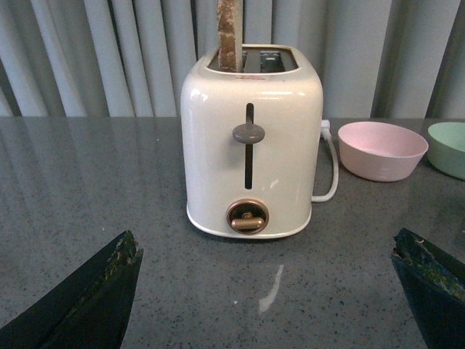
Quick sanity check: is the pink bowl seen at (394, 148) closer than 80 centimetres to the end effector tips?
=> yes
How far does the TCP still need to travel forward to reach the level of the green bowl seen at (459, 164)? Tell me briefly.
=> About 28.1 centimetres, forward only.
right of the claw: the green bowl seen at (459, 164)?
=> yes
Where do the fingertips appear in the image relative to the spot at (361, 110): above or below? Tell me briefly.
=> In the image, the fingertips are below the spot at (361, 110).
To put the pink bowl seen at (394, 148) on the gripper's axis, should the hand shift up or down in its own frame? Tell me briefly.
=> You'd move down.
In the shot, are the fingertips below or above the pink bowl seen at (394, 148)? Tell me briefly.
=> In the shot, the fingertips are below the pink bowl seen at (394, 148).
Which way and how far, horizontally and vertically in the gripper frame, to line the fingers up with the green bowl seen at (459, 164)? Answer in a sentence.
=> The gripper should go 29.4 centimetres to the right and 13.1 centimetres down.
